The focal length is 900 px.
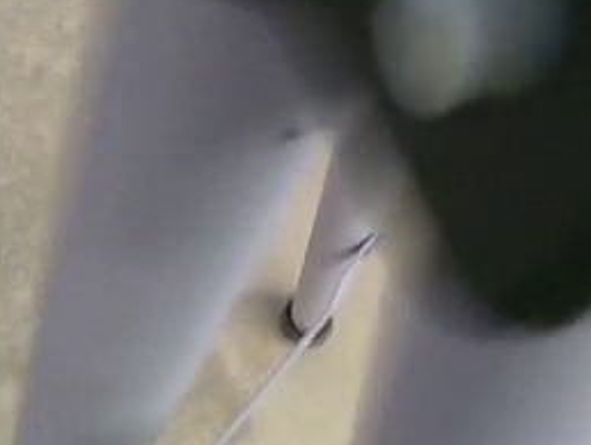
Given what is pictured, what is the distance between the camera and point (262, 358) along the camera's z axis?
13.51 inches

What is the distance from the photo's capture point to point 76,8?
408 millimetres

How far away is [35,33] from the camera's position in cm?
39.3

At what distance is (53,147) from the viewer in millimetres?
366
